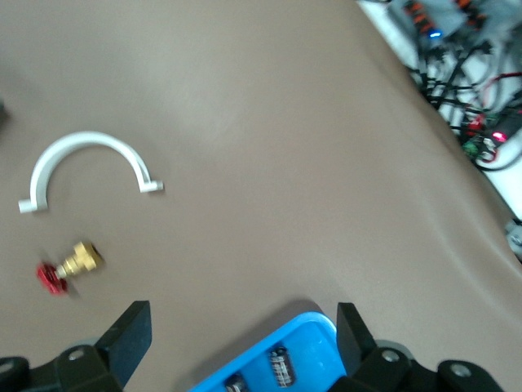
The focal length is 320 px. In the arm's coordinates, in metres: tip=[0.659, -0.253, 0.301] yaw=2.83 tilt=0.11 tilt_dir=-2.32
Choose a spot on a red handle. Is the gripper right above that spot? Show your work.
Red handle: pixel (52, 278)
Going straight down, the gripper lands at: (248, 243)
Error right in the image ~ -0.272 m
Error up in the image ~ -0.038 m
Image right, in the arm's axes = (cos(yaw), sin(yaw)) = (cos(2.83), sin(2.83)) = (-0.952, 0.307)
Image up, in the arm's axes = (-sin(yaw), cos(yaw)) = (-0.307, -0.952)
Move = error right * image right + error up * image up = -0.272 * (-0.952, 0.307) + (-0.038) * (-0.307, -0.952) = (0.271, -0.047) m
Goal = tip + move = (0.659, -0.253) + (0.271, -0.047) = (0.930, -0.300) m
Distance to move = sqrt(0.271**2 + (-0.047)**2) = 0.275 m
Lined up (within 0.02 m)? 0.275 >= 0.02, so no
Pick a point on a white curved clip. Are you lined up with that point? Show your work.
White curved clip: pixel (91, 138)
Going straight down, the gripper lands at: (248, 243)
Error right in the image ~ -0.221 m
Error up in the image ~ 0.159 m
Image right, in the arm's axes = (cos(yaw), sin(yaw)) = (cos(2.83), sin(2.83)) = (-0.952, 0.307)
Image up, in the arm's axes = (-sin(yaw), cos(yaw)) = (-0.307, -0.952)
Move = error right * image right + error up * image up = -0.221 * (-0.952, 0.307) + 0.159 * (-0.307, -0.952) = (0.162, -0.219) m
Goal = tip + move = (0.659, -0.253) + (0.162, -0.219) = (0.821, -0.472) m
Distance to move = sqrt(0.162**2 + (-0.219)**2) = 0.272 m
Lined up (within 0.02 m)? 0.272 >= 0.02, so no
